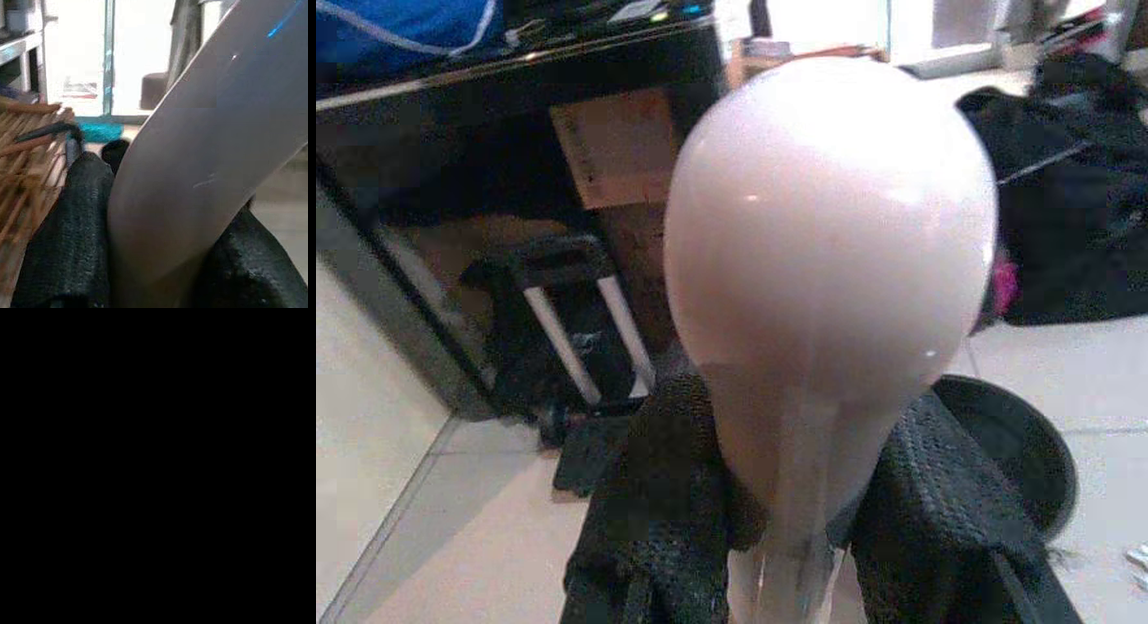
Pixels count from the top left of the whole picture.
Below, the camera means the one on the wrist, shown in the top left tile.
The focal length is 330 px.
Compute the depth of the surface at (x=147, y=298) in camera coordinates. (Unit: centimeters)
6.7
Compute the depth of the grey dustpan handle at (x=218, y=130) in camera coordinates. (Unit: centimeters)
5.8
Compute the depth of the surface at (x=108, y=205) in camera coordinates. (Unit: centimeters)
6.7
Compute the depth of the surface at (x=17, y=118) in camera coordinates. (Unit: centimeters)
107.2
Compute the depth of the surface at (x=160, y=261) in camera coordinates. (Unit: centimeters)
6.4
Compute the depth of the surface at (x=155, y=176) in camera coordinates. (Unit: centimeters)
6.0
